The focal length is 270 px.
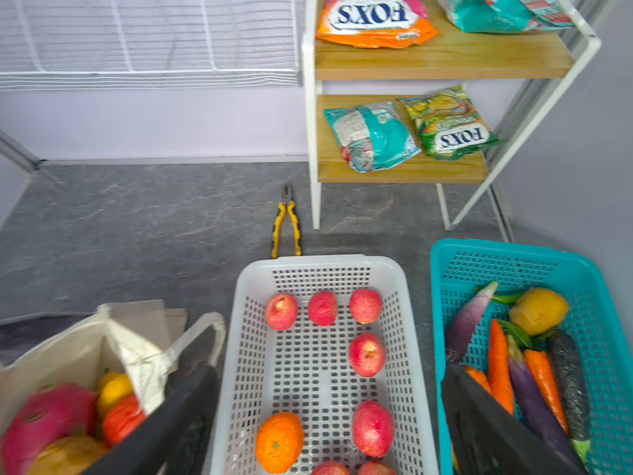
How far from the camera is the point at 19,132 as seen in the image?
66.5cm

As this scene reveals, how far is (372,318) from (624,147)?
17.23 inches

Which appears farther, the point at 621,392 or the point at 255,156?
the point at 255,156

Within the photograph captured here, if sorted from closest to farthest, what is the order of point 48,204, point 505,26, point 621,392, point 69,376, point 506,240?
1. point 505,26
2. point 621,392
3. point 69,376
4. point 506,240
5. point 48,204

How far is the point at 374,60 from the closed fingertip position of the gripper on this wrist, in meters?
0.302

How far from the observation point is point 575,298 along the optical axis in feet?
1.361

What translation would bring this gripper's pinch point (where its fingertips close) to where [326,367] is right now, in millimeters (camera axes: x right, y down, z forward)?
(16, 161, 367)

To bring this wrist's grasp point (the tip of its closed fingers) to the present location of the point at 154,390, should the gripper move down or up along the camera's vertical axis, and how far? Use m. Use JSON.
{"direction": "down", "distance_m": 0.096}

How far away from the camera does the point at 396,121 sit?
41.5 cm

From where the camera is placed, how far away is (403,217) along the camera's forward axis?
579mm

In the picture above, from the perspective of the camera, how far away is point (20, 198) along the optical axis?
67.1cm

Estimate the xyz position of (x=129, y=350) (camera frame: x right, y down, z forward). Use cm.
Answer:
(-19.0, 10.7, 28.6)

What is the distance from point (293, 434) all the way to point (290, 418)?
0.059 feet

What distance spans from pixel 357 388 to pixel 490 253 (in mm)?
301

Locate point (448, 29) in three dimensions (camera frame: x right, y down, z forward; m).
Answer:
(0.158, -0.234, 0.304)

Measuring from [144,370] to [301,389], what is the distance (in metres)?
0.245

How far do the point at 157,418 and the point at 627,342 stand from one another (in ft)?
1.892

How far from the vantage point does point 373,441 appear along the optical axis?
361mm

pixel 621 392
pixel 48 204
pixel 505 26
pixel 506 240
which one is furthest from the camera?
pixel 48 204

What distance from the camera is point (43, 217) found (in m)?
0.643

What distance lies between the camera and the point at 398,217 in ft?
1.903

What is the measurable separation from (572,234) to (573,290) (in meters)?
0.092

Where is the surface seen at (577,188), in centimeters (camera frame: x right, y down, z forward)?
(44.7, -7.8, 42.8)

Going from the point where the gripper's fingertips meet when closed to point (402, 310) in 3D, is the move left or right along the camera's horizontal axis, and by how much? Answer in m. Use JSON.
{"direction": "right", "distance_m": 0.125}

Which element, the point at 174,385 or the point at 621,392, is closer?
the point at 174,385

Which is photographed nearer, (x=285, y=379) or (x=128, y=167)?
(x=285, y=379)

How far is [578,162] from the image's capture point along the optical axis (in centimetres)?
42.6
